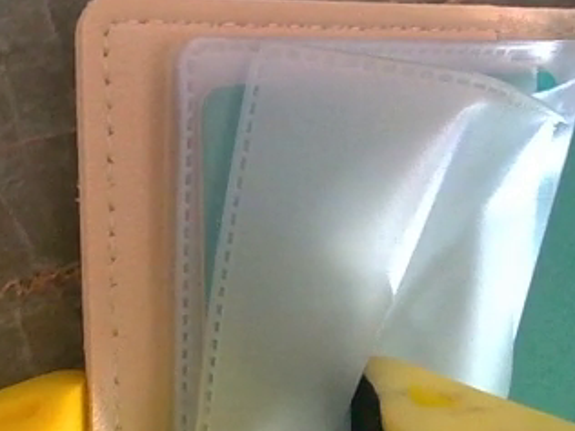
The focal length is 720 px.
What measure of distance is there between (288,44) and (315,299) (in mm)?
32

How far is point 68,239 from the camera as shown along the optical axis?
3.50 inches

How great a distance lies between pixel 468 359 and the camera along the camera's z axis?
0.328ft

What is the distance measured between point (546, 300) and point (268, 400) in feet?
0.13

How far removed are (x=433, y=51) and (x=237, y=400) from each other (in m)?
0.05

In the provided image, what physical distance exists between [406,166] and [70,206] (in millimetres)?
42

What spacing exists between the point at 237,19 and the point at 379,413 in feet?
0.16

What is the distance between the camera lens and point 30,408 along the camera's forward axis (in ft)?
0.26

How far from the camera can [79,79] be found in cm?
8.4

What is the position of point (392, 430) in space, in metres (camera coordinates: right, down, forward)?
(0.010, 0.022, 0.077)

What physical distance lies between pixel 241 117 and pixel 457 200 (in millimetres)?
30

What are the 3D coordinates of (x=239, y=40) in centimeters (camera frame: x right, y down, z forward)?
(-0.6, -2.2, 8.7)

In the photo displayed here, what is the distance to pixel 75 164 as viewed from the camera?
87mm

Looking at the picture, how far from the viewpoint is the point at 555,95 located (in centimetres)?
10.0

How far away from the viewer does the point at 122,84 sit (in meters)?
0.08

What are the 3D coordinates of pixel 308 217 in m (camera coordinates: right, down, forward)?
(0.002, 0.000, 0.088)

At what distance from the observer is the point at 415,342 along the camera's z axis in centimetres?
9.7

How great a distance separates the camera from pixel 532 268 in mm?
100
